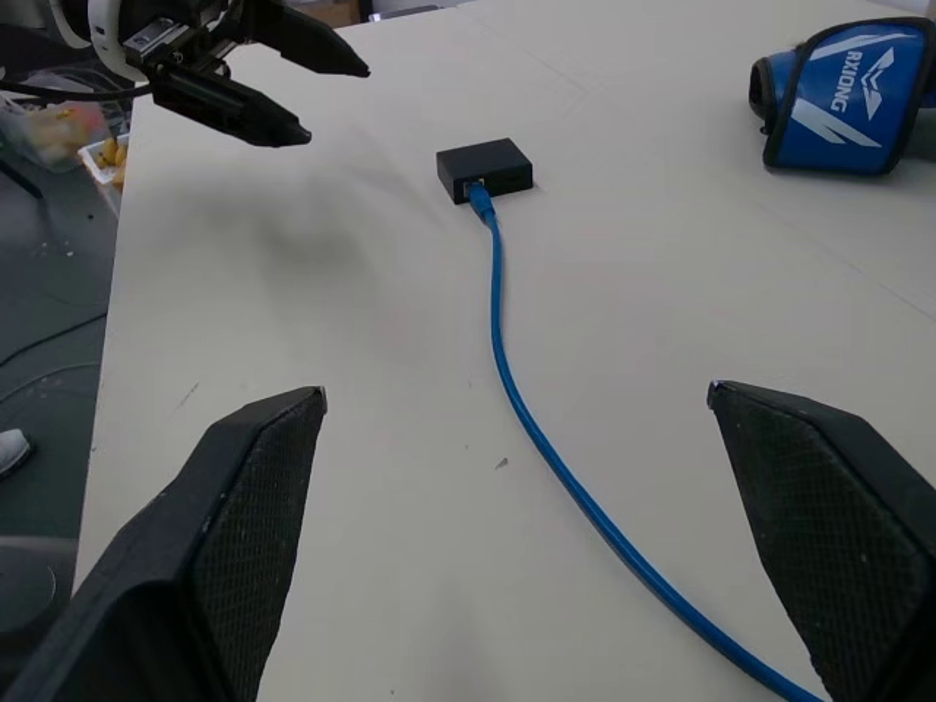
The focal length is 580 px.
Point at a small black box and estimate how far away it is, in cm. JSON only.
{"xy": [499, 164], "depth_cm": 37.1}
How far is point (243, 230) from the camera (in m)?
0.372
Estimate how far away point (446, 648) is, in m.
0.181
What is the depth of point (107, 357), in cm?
30.0
